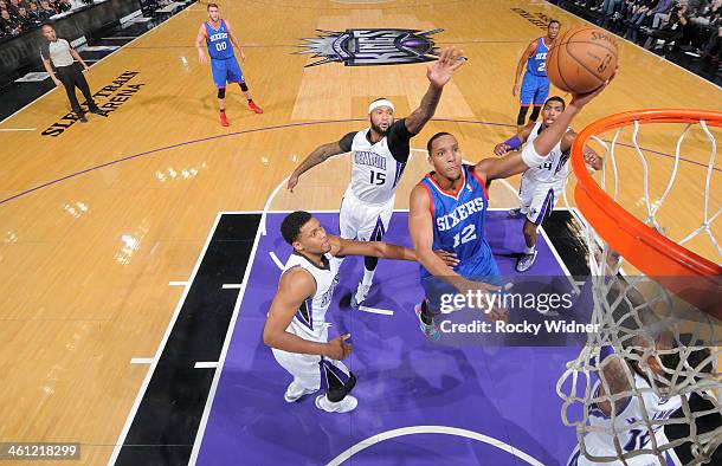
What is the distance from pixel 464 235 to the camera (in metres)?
3.42

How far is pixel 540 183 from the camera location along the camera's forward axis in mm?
4638

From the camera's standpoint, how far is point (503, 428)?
341cm

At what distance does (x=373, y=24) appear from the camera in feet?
49.5

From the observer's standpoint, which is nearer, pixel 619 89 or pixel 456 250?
pixel 456 250

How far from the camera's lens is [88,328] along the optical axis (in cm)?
441

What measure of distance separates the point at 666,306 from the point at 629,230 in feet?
1.49

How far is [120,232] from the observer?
5.69 m

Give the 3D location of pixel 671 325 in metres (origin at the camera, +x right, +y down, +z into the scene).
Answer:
(1.44, 0.43, 2.05)

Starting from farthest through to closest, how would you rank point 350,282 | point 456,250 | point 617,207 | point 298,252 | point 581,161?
point 350,282 > point 456,250 > point 298,252 > point 581,161 > point 617,207

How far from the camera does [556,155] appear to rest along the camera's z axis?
14.5 feet

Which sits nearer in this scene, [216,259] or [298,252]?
[298,252]

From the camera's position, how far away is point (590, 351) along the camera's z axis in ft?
8.26

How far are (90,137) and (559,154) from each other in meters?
7.82

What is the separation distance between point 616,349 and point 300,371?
6.78ft

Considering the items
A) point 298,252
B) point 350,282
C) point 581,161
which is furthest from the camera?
point 350,282

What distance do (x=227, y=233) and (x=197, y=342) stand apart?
173cm

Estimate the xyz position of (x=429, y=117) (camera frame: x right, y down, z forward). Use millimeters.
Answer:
(533, -904, 3476)

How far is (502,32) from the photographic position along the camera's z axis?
1399cm

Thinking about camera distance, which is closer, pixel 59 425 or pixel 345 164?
pixel 59 425

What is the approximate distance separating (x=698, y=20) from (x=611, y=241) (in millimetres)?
13275

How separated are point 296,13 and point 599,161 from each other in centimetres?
1629

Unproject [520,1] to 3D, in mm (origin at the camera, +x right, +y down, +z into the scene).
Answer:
(6453, -9383, 17997)
